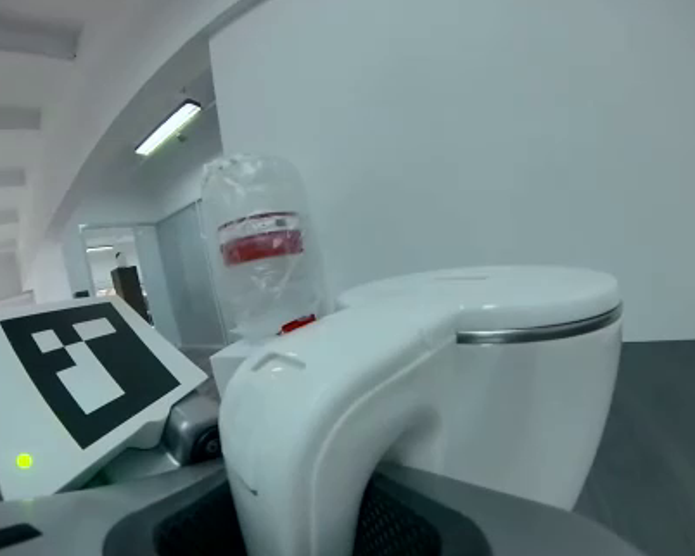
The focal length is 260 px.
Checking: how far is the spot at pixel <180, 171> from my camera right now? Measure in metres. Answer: The spot at pixel <180, 171> sits about 3.39 m away.
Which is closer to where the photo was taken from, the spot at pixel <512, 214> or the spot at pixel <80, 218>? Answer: It's the spot at pixel <512, 214>.
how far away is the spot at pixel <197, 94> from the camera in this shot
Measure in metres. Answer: It's 2.21 m away.
